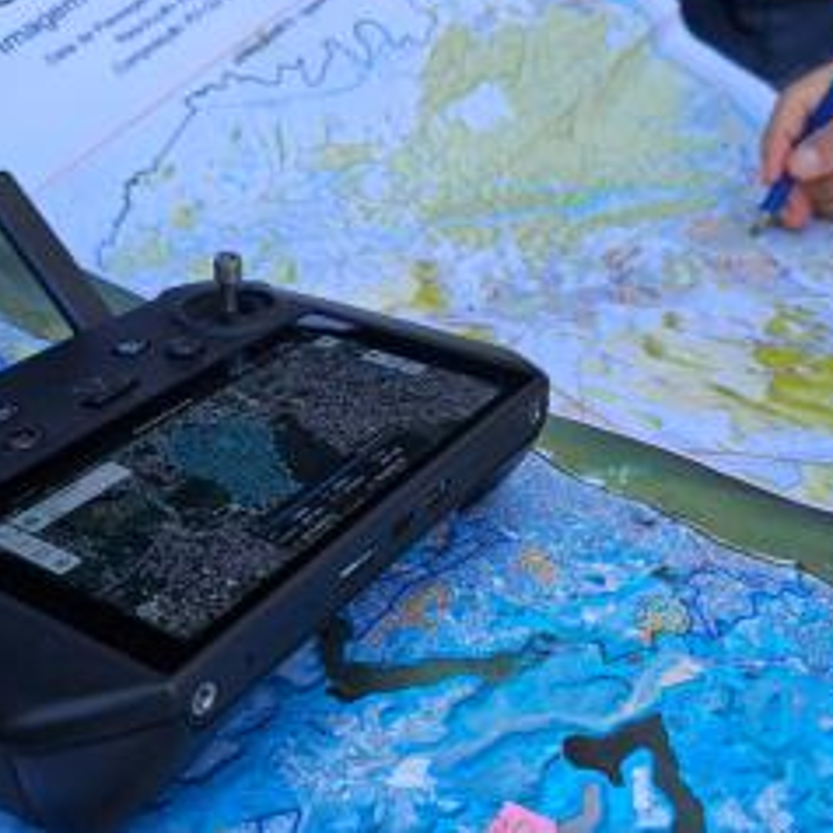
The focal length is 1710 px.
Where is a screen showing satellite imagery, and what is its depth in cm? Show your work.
Location: (236, 481)
Edges: (33, 565), (474, 376)
Span in pixels = √((474 - 33)² + (565 - 376)²) = 480 px
True span ≈ 11.0 cm
Depth = focal length · true span / span in pixels = 1710 · 11.0 / 480 = 39.2 cm
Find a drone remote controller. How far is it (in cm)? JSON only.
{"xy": [106, 516], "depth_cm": 38.0}
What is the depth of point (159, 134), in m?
0.584
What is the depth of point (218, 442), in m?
0.406
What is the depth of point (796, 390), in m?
0.509
